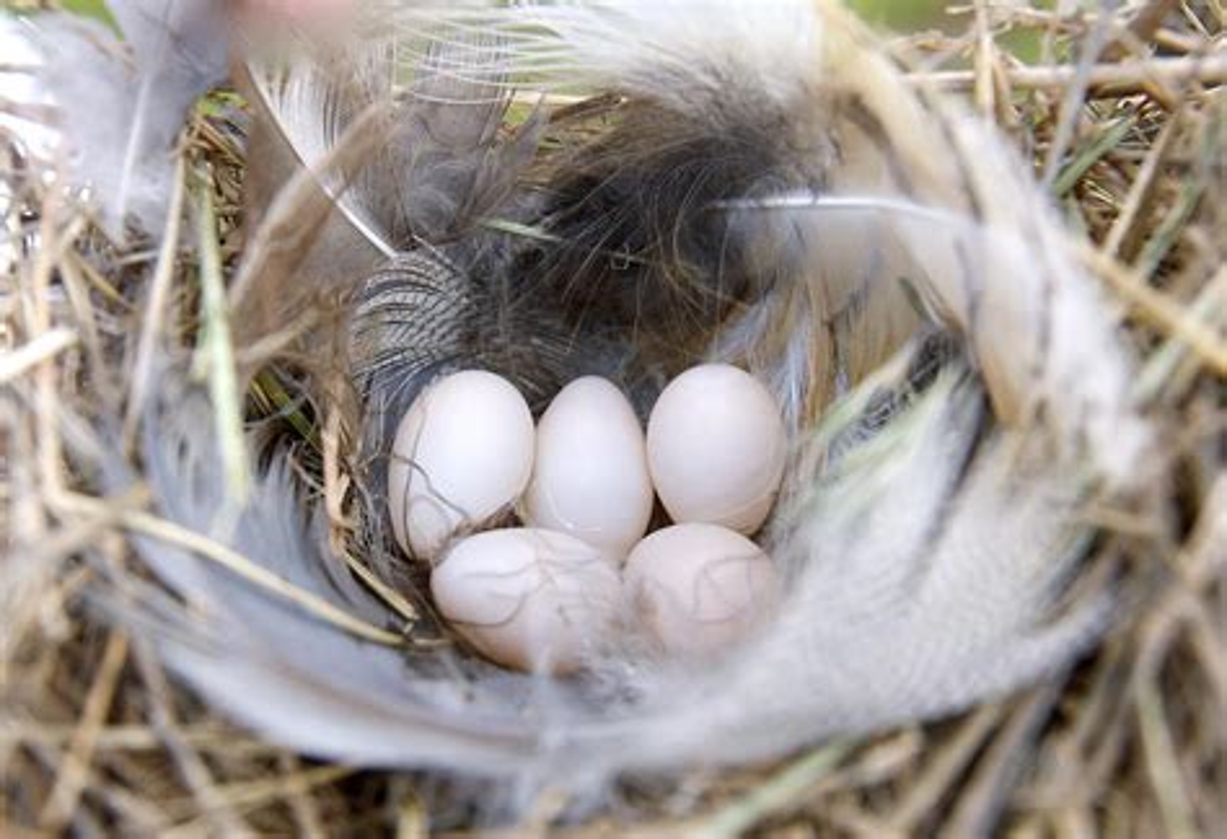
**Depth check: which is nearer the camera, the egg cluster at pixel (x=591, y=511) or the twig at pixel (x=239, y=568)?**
The twig.

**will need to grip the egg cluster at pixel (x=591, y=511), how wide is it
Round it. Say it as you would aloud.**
Four centimetres.

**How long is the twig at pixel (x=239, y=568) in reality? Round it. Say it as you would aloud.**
Three centimetres.

